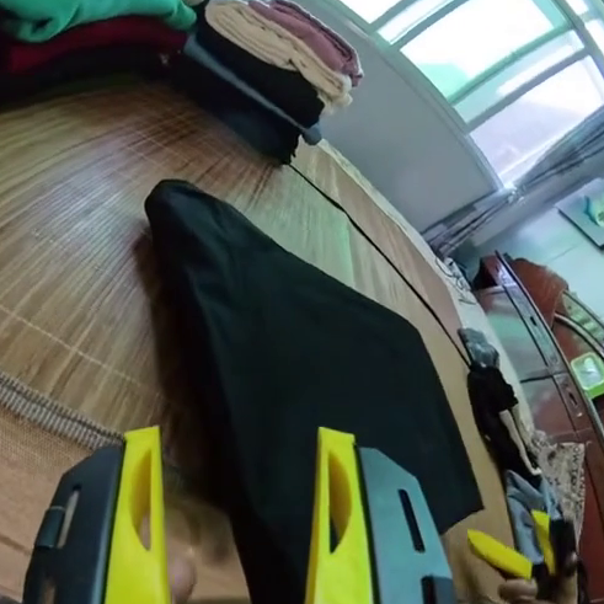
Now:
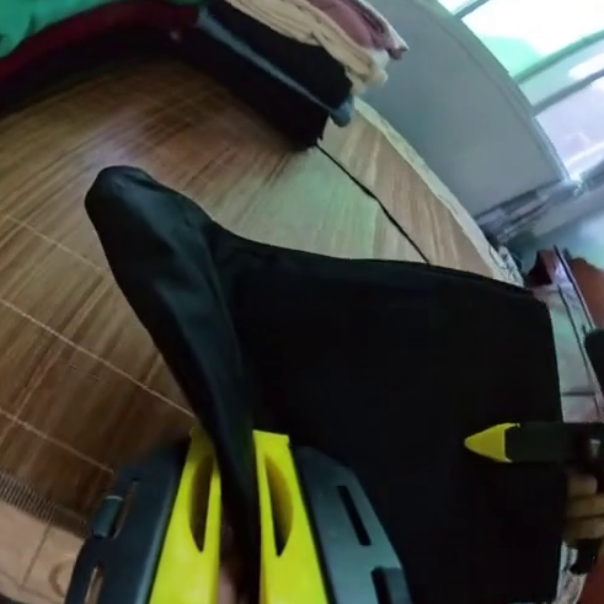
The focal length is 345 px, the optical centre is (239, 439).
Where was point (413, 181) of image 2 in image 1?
[366, 201]
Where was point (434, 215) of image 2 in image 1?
[389, 230]
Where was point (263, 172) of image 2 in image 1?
[253, 181]
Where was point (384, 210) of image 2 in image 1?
[352, 222]
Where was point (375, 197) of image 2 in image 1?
[343, 209]
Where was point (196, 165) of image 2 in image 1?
[202, 166]
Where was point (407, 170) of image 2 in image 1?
[360, 191]
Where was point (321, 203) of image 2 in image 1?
[303, 209]
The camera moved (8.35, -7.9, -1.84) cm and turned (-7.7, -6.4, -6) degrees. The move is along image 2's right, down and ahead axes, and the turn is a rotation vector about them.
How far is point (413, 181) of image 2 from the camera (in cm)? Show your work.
In image 1: (366, 201)
Lens distortion: too large to triangulate
Estimated depth ≈ 85.0 cm
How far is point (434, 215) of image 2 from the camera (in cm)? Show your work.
In image 1: (389, 230)
Lens distortion: too large to triangulate
Estimated depth ≈ 84.9 cm
